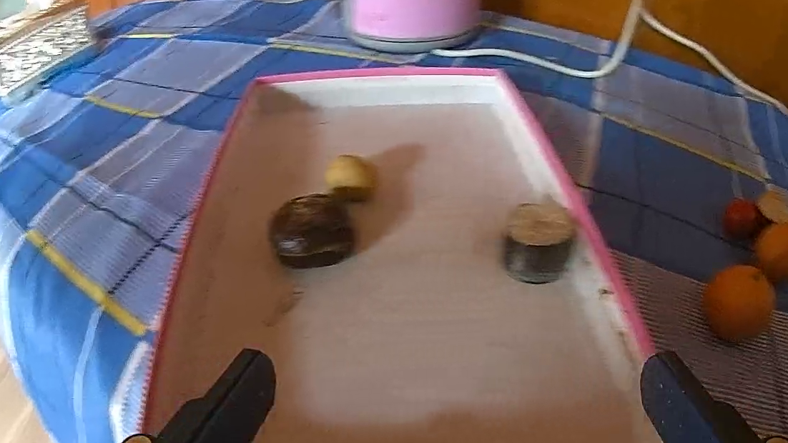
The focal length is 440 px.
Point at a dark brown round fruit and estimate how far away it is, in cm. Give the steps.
Position in the image: (311, 229)
Opposite edges: (270, 240), (351, 222)
Size in pixels = √((351 - 270)² + (240 - 222)²) = 83 px
Actual size ≈ 4.0 cm
Depth = focal length · actual size / size in pixels = 440 · 4.0 / 83 = 21.2 cm
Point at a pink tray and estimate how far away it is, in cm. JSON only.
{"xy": [426, 371], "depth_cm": 17.3}
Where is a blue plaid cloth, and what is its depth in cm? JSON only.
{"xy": [89, 226], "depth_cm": 21.2}
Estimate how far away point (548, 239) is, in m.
0.200
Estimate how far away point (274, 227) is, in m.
0.197
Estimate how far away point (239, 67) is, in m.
0.387
